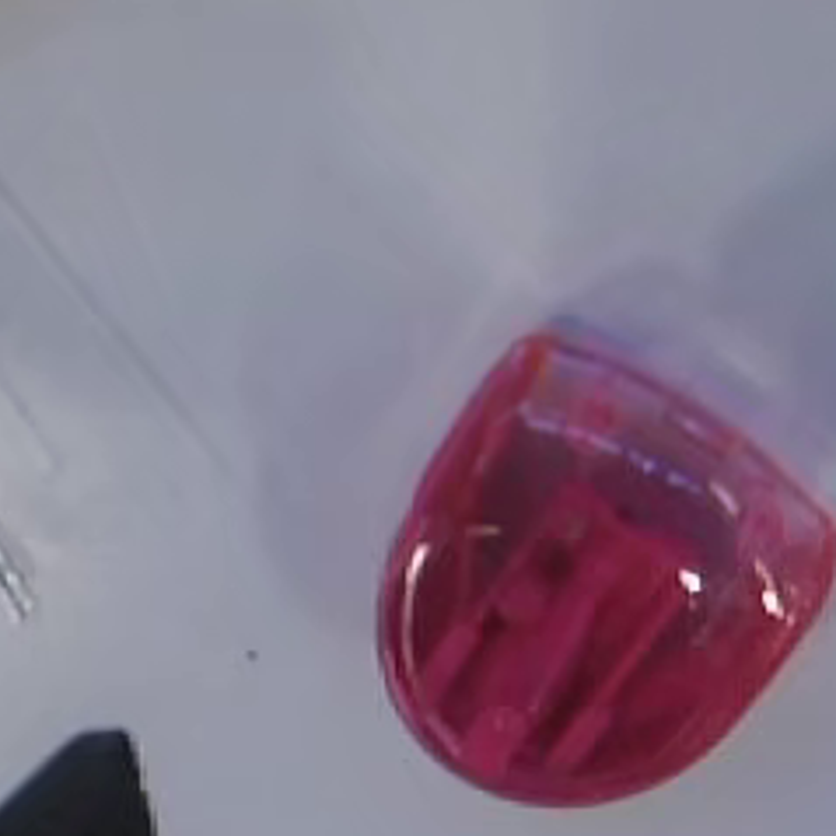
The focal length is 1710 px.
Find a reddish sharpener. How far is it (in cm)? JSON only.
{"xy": [613, 571], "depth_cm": 15.7}
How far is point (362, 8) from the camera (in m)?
0.156
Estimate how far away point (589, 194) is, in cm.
15.9
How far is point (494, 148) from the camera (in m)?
0.159
